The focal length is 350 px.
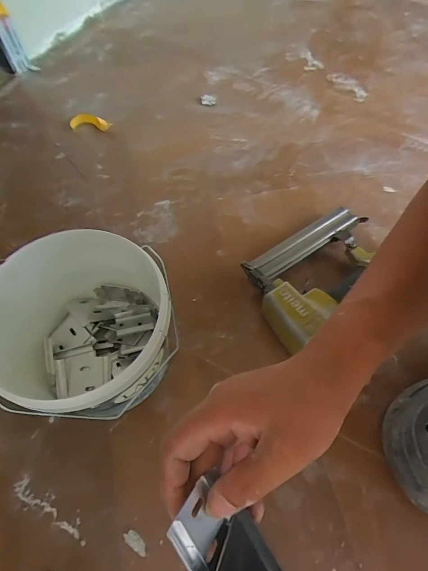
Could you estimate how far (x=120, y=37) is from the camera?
2.885ft

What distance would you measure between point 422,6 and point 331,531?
1.28m

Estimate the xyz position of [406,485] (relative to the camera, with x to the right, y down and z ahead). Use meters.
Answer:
(0.209, 0.217, 0.379)

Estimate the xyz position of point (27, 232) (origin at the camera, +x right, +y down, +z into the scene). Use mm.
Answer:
(-312, -88, 582)

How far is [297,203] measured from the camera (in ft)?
2.04

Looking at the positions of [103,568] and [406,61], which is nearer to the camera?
[103,568]

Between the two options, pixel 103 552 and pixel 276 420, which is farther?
pixel 103 552

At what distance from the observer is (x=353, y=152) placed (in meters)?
0.68

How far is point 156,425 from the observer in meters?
0.44

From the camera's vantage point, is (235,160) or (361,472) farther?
(235,160)

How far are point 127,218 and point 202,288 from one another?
19.0 cm

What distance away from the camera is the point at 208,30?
0.91m

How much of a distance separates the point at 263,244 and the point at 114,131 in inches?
15.44

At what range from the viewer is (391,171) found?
0.65 metres

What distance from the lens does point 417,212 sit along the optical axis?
297 millimetres

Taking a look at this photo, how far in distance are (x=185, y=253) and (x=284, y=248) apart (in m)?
0.16

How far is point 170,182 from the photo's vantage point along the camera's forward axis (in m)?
0.64

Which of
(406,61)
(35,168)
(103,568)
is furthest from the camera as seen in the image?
(406,61)

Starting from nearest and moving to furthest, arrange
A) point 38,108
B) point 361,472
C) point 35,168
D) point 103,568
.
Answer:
point 103,568 → point 361,472 → point 35,168 → point 38,108

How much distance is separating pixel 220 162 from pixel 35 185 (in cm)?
34.4

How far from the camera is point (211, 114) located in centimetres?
73.3

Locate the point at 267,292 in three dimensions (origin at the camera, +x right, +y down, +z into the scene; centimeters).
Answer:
(7.3, 1.0, 47.9)

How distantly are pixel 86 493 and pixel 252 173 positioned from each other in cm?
55.8
